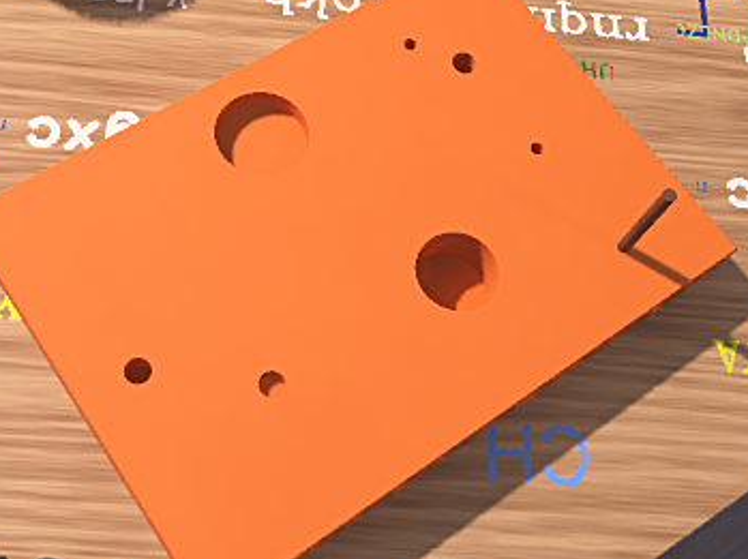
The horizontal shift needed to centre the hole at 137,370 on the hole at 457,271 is 10.7 cm.
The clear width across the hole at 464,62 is 0.9 cm.
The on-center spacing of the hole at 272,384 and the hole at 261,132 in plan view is 8.8 cm.
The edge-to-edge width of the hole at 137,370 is 0.9 cm.
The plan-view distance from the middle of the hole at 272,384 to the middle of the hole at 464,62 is 13.7 cm.
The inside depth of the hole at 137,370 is 0.9 cm.
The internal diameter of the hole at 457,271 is 2.8 cm.
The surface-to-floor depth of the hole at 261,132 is 0.8 cm.
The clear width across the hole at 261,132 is 3.2 cm.
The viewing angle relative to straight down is 24 degrees.
